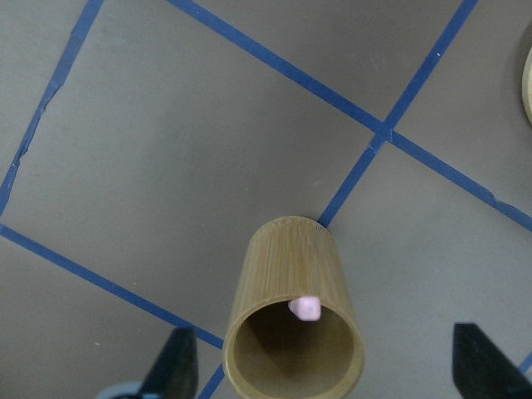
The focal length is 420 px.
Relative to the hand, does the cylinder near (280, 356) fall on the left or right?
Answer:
left
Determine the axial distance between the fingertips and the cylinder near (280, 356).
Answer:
0.134 m
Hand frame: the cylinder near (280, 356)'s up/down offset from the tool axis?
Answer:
down by 0.079 m
